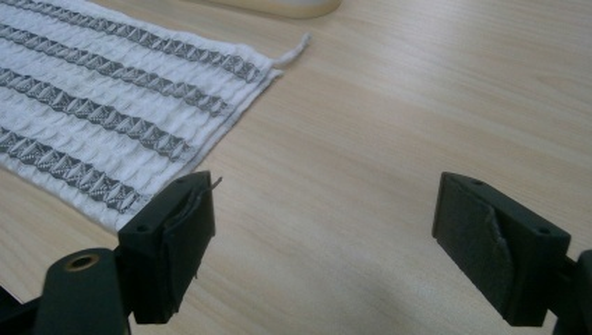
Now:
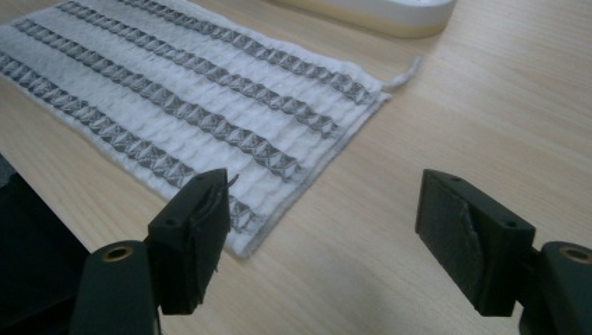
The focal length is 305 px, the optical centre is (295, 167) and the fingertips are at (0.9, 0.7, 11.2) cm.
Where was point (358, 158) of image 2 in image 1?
[250, 133]
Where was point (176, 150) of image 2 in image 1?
[63, 144]
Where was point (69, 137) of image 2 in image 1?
out of view
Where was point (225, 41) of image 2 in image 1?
[120, 35]
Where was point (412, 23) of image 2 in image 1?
[305, 3]
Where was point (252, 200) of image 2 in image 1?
[138, 182]
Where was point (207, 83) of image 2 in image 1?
[99, 77]
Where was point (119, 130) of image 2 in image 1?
[1, 131]
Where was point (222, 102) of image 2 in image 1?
[113, 94]
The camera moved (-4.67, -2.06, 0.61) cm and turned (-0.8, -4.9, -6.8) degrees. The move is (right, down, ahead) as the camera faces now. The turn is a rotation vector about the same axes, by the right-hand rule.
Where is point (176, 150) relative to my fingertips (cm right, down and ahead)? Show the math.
Match in image 1: (63, 144)
Lens distortion: small
Without the rotation = (63, 144) rotated by (0.8, 4.9, 6.8) degrees = (106, 117)
Disparity in x = 106 − 176 = -70 px
Pixels from centre = 106 − 295 = -189 px
Depth = (focal length × move right − pixels from centre × move ahead) / disparity = (305 × (-4.67) − (-189) × 0.61) / (-70) = (-1424.35 − (-115.29)) / (-70) = -1309.06 / (-70) = 18.7 cm
Right of the camera = (x − centre x) × depth / focal length = (176 − 295) × 18.7 / 305 = -7.3 cm
Down from the camera = (y − centre y) × depth / focal length = (150 − 167) × 18.7 / 305 = -1.0 cm
Offset = (right, down, depth) − fingertips = (-7.3, -1.0, 18.7) − (0.9, 0.7, 11.2) = (-8.2, -1.7, 7.5) cm
Between the fingers? no
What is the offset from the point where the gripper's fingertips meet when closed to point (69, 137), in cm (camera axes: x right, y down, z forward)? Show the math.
Match in image 1: out of view, so can't triangulate
Depth by eye ≈ 18.8 cm
Right of the camera ≈ -14.1 cm
Down from the camera ≈ -1.9 cm
Offset = (right, down, depth) − fingertips = (-14.1, -1.9, 18.8) − (0.9, 0.7, 11.2) = (-15.0, -2.6, 7.6) cm
Between the fingers? no
